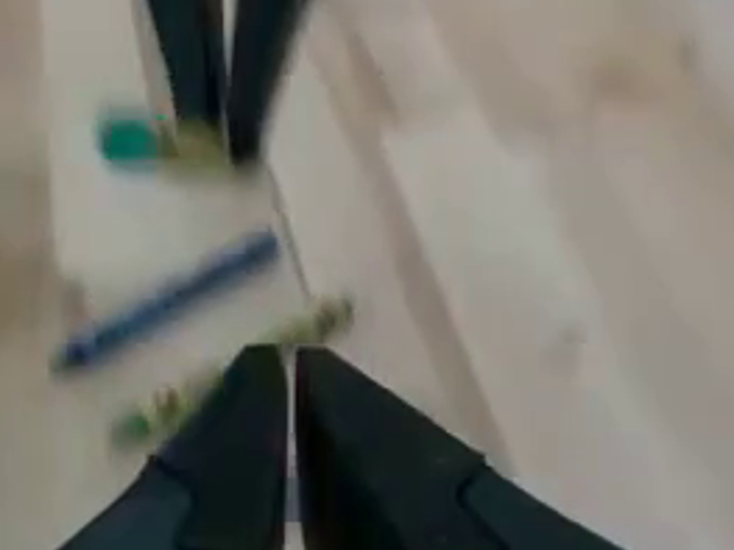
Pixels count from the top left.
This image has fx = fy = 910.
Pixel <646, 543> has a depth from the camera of 27 cm.
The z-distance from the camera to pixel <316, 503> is 9 cm.
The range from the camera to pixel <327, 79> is 38 cm.
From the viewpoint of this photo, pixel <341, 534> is 8 cm away.
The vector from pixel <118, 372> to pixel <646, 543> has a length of 17 cm.
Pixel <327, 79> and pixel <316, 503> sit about 31 cm from each other.
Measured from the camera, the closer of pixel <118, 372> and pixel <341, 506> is pixel <341, 506>.
